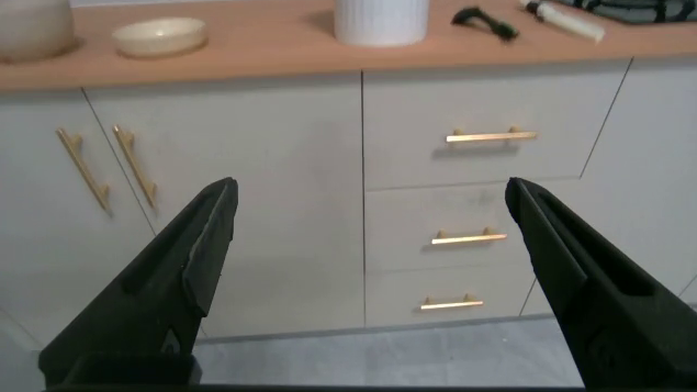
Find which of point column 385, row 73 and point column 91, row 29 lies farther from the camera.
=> point column 91, row 29
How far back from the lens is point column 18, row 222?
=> 613 mm
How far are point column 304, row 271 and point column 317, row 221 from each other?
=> 134 mm
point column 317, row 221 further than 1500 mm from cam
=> no
